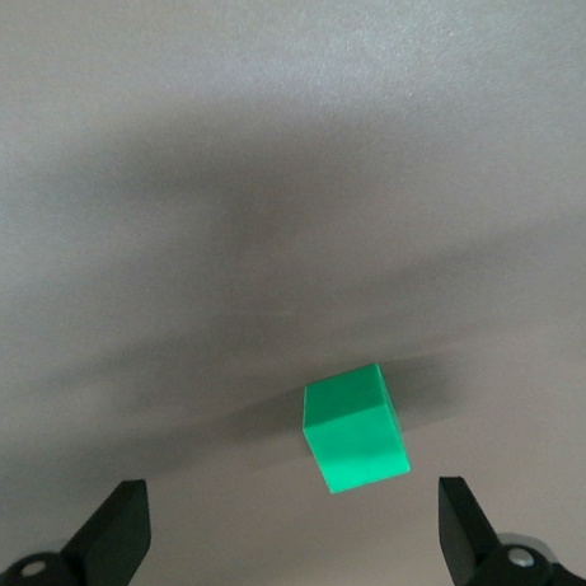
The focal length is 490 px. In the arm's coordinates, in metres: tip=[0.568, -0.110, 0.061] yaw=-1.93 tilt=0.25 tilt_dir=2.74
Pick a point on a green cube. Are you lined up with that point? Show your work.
Green cube: at (351, 426)
Going straight down, the gripper lands at: (301, 404)
Offset right in the image ≈ 0.021 m
Offset up in the image ≈ -0.002 m
Image right, in the arm's axes = (cos(yaw), sin(yaw)) = (cos(-1.93), sin(-1.93)) = (-0.352, -0.936)
Image up, in the arm's axes = (-sin(yaw), cos(yaw)) = (0.936, -0.352)
Move = offset right × image right + offset up × image up = 0.021 × (-0.352, -0.936) + (-0.002) × (0.936, -0.352) = (-0.009, -0.019) m
Target = tip + move = (0.568, -0.110) + (-0.009, -0.019) = (0.559, -0.129) m
Length of the move = √((-0.009)² + (-0.019)²) = 0.021 m
Lined up (within 0.02 m)? 0.021 ≥ 0.02, so no
